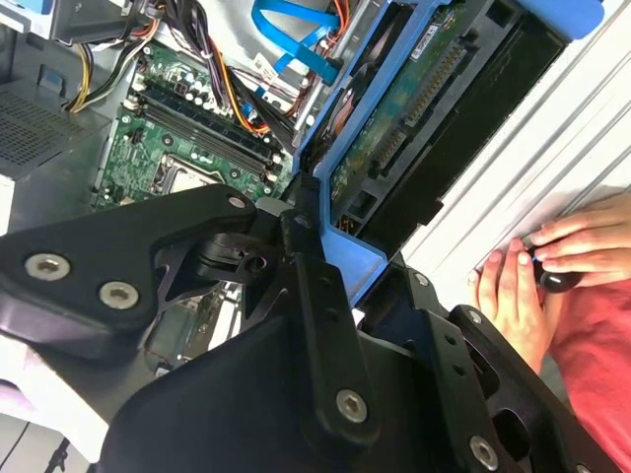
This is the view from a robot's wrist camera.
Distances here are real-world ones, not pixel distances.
line length the spot at pixel x=560, y=118 to the spot at pixel x=400, y=442 - 43.2 centimetres
the spot at pixel x=534, y=39 depth value - 8.9 centimetres
distance from the spot at pixel x=534, y=39 to the spot at pixel x=338, y=197 - 7.2 centimetres
depth reading for the spot at pixel x=560, y=118 - 39.7 centimetres
the spot at pixel x=329, y=25 compared to the spot at pixel x=127, y=442, nearer - The spot at pixel x=127, y=442
